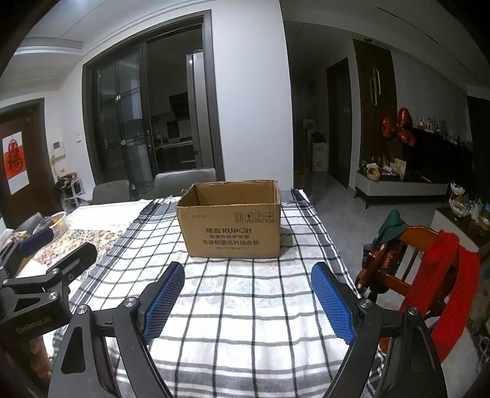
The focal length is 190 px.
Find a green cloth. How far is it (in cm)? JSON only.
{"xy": [393, 226], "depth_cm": 41.8}
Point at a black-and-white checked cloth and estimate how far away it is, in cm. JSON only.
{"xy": [247, 328], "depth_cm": 28.6}
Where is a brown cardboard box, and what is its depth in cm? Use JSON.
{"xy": [225, 220], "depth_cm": 40.3}
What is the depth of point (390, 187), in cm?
191.6
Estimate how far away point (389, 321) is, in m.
0.06
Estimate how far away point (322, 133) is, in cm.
329.9
